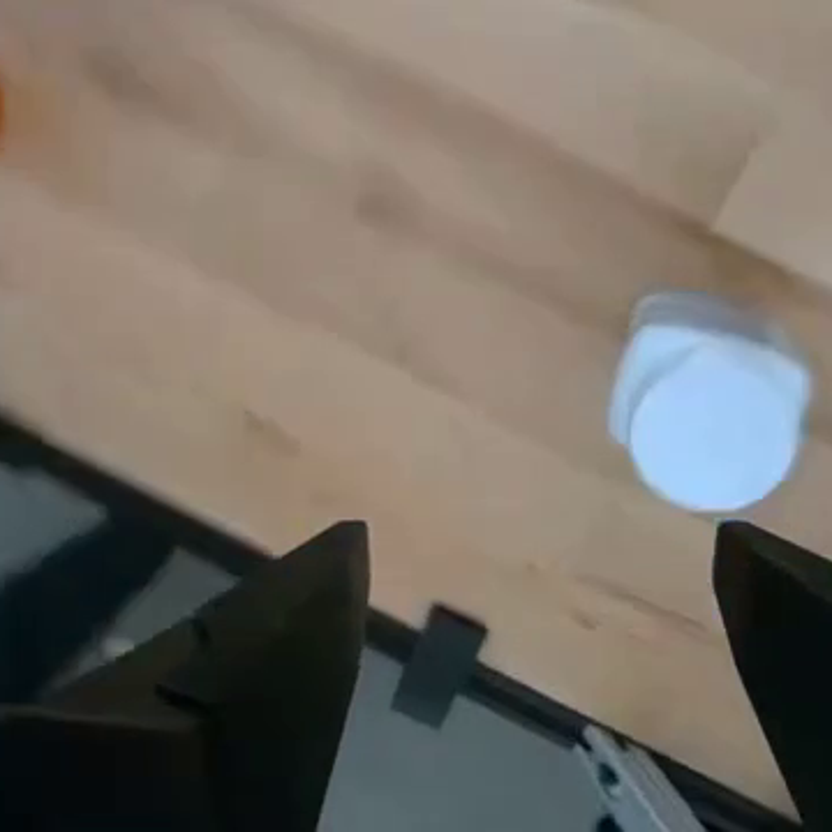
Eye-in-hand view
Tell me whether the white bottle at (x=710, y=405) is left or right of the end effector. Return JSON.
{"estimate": "right"}
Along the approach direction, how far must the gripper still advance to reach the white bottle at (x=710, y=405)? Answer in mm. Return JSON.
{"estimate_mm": 63}
